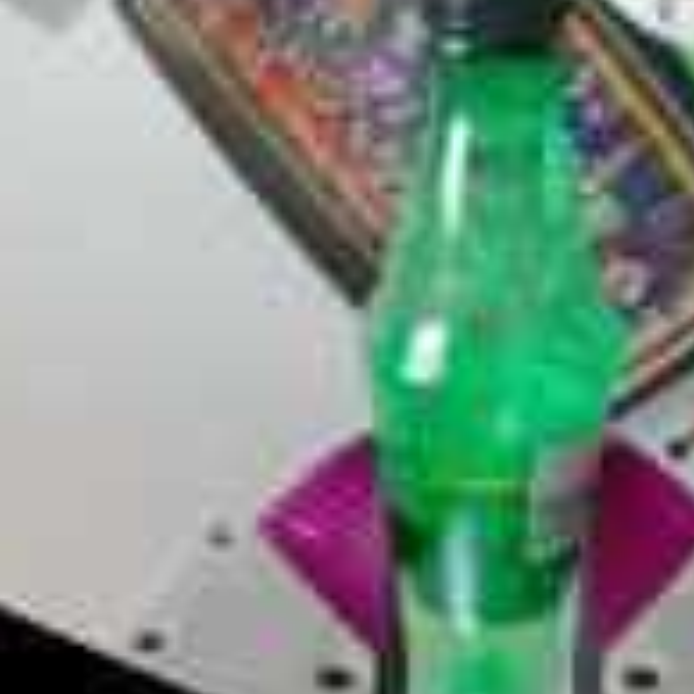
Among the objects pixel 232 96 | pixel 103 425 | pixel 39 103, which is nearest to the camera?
pixel 232 96

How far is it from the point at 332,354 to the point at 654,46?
16.89 inches

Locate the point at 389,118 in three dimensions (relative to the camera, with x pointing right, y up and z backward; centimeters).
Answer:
(3.2, 18.8, -49.4)

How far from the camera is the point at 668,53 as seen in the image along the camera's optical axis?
0.381 meters

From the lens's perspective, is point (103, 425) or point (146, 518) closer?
point (103, 425)

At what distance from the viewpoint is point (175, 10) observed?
0.509 meters

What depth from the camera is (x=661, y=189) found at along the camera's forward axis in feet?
1.462

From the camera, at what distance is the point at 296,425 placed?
0.706m

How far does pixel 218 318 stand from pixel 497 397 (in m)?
0.604

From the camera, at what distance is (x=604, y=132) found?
0.438 m

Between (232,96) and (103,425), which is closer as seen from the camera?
(232,96)

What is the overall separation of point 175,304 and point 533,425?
0.629m

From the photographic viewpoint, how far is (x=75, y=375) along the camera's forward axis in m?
0.766

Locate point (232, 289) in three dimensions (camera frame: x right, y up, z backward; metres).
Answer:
(-0.122, 0.056, -0.655)

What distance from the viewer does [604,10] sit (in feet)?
1.251

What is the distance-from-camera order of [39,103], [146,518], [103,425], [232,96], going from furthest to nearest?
[146,518] > [103,425] > [39,103] > [232,96]

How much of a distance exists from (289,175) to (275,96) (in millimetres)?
72

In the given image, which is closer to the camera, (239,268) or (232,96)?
(232,96)

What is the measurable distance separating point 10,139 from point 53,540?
25.17 inches

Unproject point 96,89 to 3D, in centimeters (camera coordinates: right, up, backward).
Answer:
(-28.7, 25.6, -60.5)

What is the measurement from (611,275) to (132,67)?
51.8 cm

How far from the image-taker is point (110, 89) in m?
0.601

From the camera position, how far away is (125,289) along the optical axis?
2.269 ft
